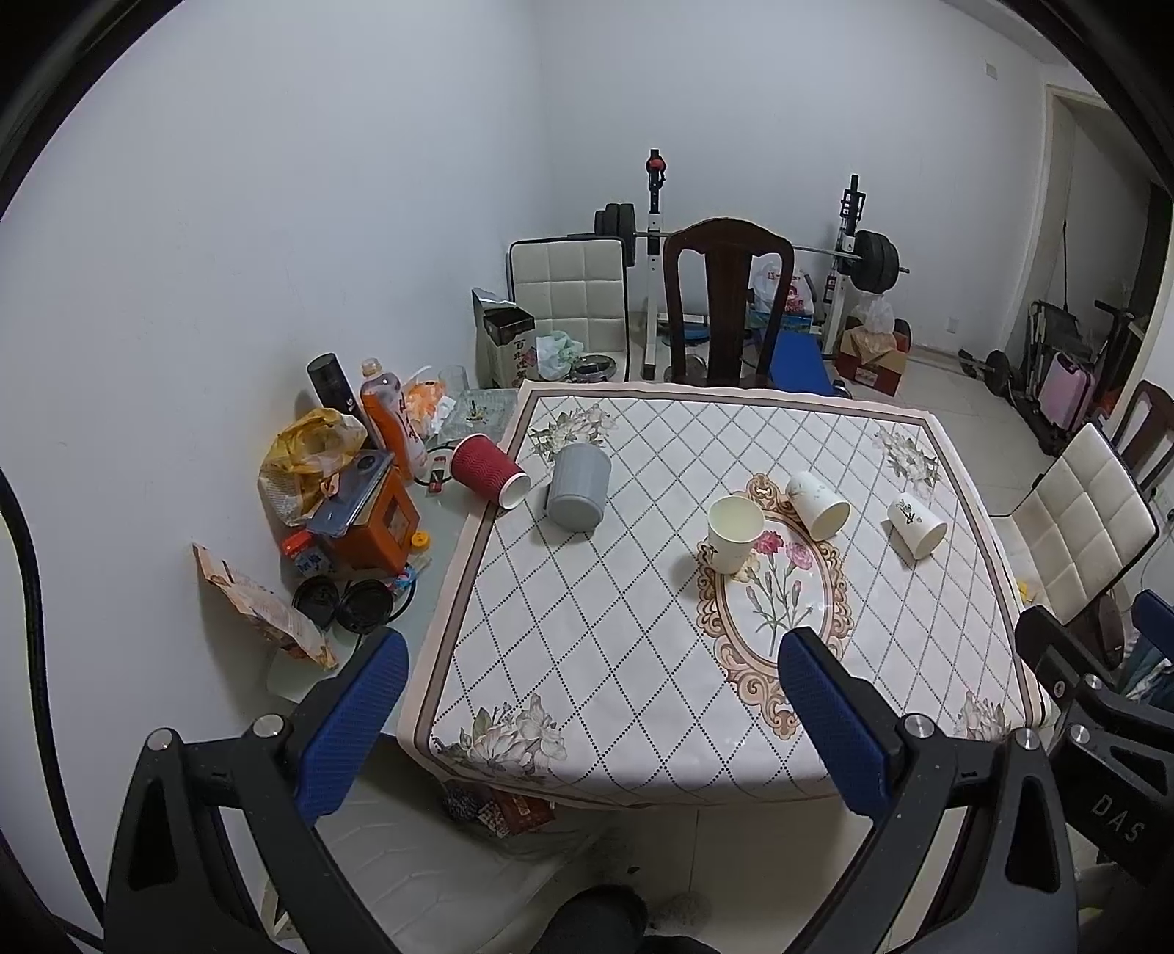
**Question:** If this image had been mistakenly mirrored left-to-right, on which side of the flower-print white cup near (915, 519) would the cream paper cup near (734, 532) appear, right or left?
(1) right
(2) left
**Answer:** 1

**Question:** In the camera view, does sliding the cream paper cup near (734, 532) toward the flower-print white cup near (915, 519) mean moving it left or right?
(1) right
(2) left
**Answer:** 1

